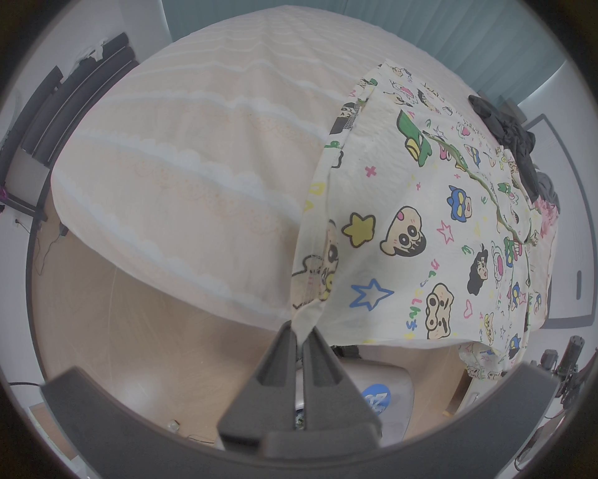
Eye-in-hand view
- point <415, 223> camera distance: 11.9 cm
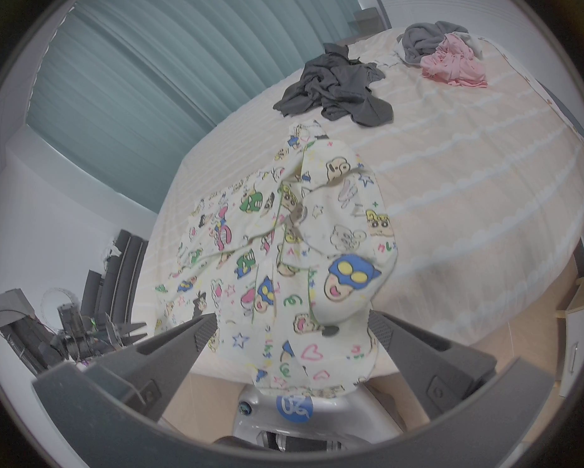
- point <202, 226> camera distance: 41.2 cm
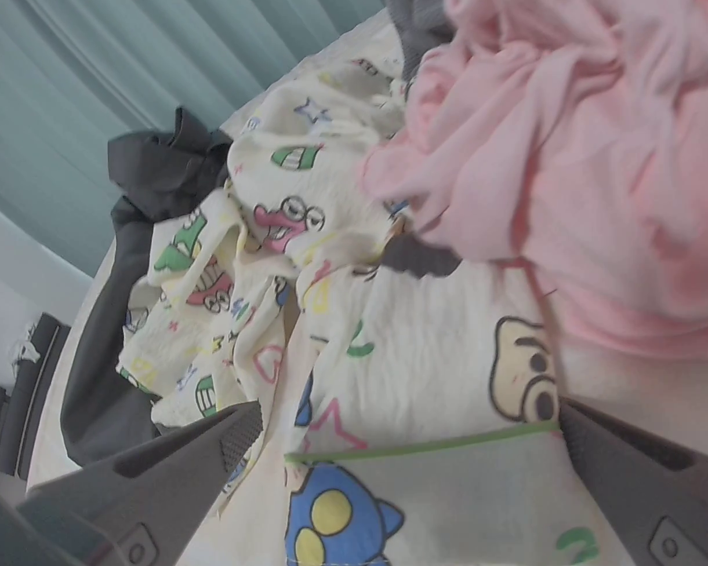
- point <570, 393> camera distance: 8.0 cm
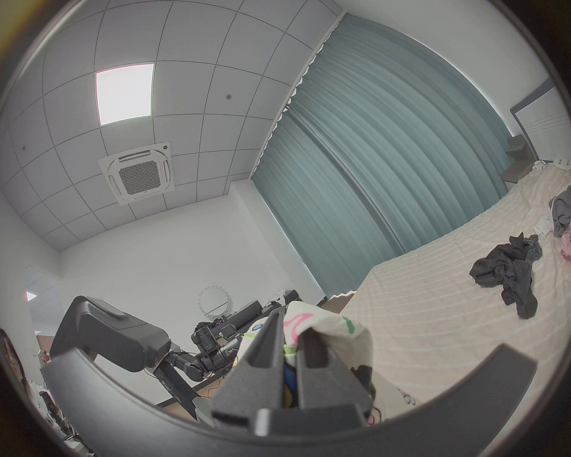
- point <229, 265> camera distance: 252.7 cm
